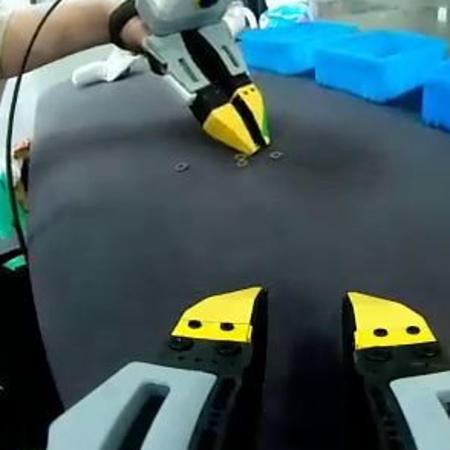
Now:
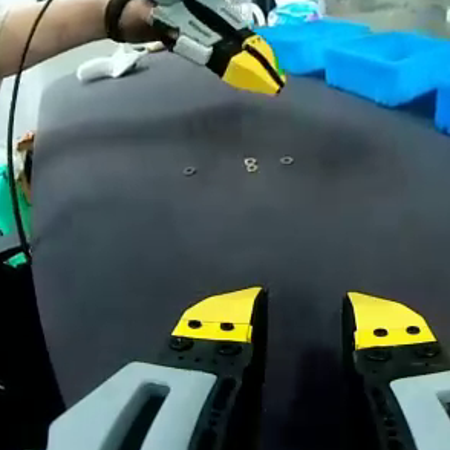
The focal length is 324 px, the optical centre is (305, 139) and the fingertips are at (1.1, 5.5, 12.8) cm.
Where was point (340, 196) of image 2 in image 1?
[329, 191]
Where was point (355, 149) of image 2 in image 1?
[345, 148]
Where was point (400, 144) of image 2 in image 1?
[389, 141]
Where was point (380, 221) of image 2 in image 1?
[369, 218]
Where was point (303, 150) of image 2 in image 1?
[294, 150]
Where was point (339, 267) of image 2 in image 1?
[329, 261]
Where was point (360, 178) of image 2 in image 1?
[350, 176]
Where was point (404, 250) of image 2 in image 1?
[393, 242]
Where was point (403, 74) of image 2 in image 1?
[390, 70]
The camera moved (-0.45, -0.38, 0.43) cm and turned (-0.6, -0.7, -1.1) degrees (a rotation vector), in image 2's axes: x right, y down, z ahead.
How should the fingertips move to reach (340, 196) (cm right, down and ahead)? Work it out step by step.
Match in image 1: (329, 191)
Lens distortion: small
With the camera's turn undone = (329, 191) rotated by (0.6, 0.7, 1.1) degrees = (332, 188)
Parallax in x = 332 - 340 = -8 px, too small to triangulate
Depth ≈ 21.4 cm
Right of the camera = (x - centre x) · depth / focal length = (340 - 305) · 21.4 / 324 = 2.3 cm
Down from the camera = (y - centre y) · depth / focal length = (196 - 139) · 21.4 / 324 = 3.8 cm
Offset = (right, down, depth) - fingertips = (2.3, 3.8, 21.4) - (1.1, 5.5, 12.8) = (1.2, -1.7, 8.6) cm
Between the fingers? no
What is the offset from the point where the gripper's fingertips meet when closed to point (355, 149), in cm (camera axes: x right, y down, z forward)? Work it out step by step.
Match in image 1: (345, 148)
Lens distortion: small
With the camera's turn undone = (345, 148) rotated by (0.6, 0.7, 1.1) degrees = (349, 145)
Parallax in x = 349 - 355 = -6 px, too small to triangulate
Depth ≈ 26.8 cm
Right of the camera = (x - centre x) · depth / focal length = (355 - 305) · 26.8 / 324 = 4.1 cm
Down from the camera = (y - centre y) · depth / focal length = (149 - 139) · 26.8 / 324 = 0.8 cm
Offset = (right, down, depth) - fingertips = (4.1, 0.8, 26.8) - (1.1, 5.5, 12.8) = (3.0, -4.7, 14.0) cm
Between the fingers? no
